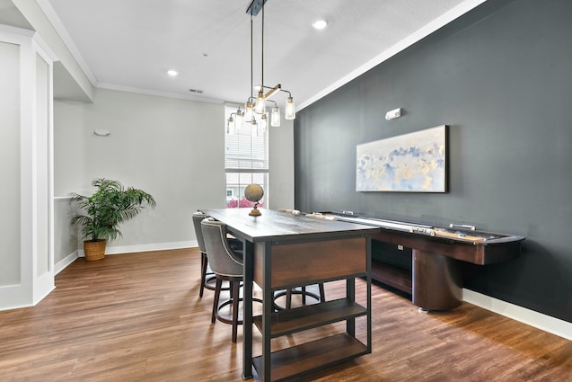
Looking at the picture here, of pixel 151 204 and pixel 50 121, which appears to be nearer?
pixel 50 121

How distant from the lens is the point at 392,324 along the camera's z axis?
242cm

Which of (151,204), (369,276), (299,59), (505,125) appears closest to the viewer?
(369,276)

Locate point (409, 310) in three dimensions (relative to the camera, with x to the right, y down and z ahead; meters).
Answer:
(1.20, 1.16, 2.70)

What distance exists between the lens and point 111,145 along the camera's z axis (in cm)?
505

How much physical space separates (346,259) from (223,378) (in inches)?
41.9

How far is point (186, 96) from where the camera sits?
5.54m

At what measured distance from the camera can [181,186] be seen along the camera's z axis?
18.3ft

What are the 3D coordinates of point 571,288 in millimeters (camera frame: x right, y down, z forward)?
(2200, 755, 2146)

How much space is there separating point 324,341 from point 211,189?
437 centimetres

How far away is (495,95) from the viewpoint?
2.62 m

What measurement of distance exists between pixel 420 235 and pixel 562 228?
101 centimetres

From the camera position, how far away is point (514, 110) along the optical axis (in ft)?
8.14

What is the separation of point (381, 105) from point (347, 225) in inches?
97.5

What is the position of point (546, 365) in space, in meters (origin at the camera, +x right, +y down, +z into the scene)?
(1.72, 1.15, 1.84)

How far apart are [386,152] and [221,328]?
2.94 meters

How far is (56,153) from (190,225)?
2.52 m

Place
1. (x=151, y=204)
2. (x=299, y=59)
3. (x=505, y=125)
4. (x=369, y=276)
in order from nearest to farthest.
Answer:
1. (x=369, y=276)
2. (x=505, y=125)
3. (x=299, y=59)
4. (x=151, y=204)

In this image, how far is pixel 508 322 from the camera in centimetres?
245

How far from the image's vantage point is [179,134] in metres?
5.54

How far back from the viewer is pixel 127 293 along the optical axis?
3127 mm

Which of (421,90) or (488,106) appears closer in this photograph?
(488,106)
